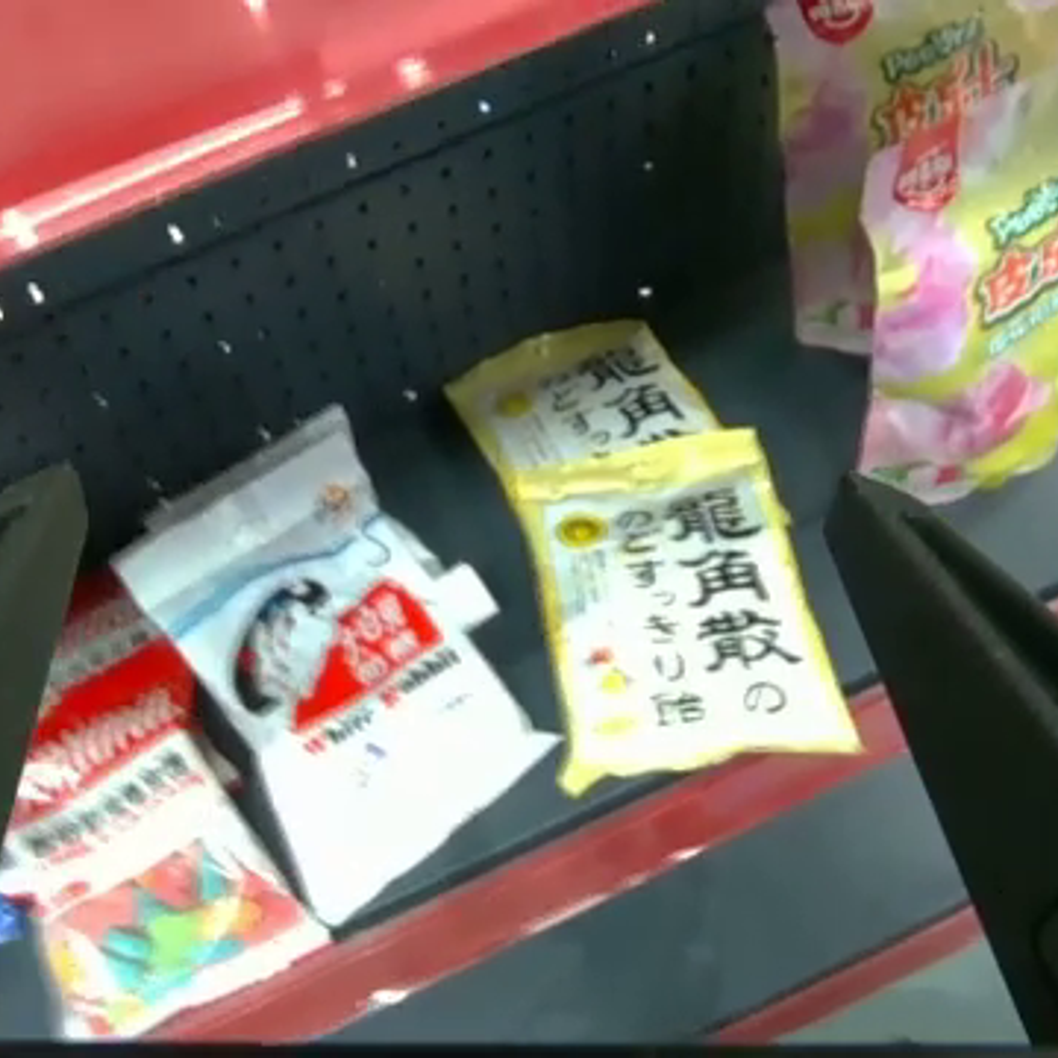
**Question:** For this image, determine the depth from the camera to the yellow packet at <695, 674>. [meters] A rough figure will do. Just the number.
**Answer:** 0.45

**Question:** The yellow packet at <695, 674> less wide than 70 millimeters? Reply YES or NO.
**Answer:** NO

